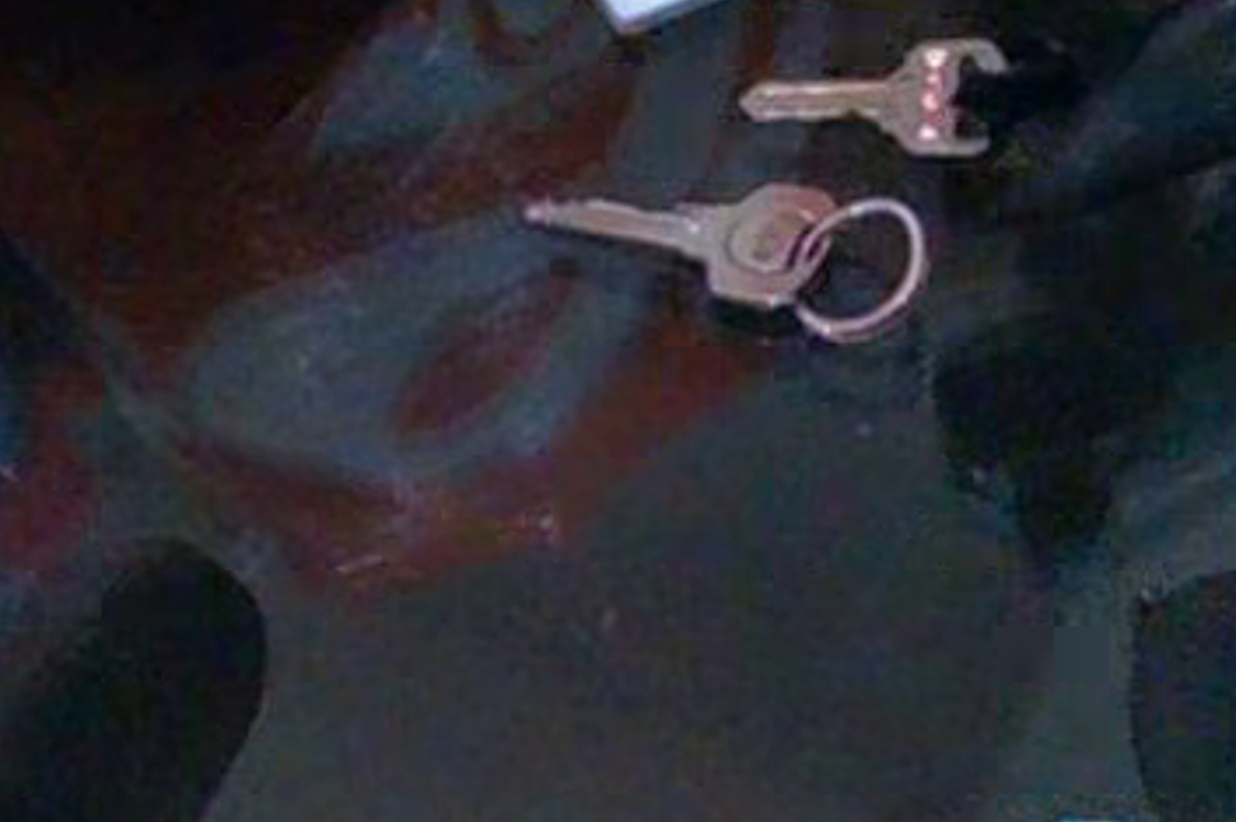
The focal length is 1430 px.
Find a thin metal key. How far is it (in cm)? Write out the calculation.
Position in the image: (912, 103)
Edges: (744, 97), (957, 97)
Apparent span = 957 - 744 = 213 px
Physical span ~ 3.7 cm
Distance from the camera = focal length * physical span / apparent span = 1430 * 3.7 / 213 = 24.8 cm
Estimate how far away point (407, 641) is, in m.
0.223
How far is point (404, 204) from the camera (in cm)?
26.2
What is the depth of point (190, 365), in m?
0.256
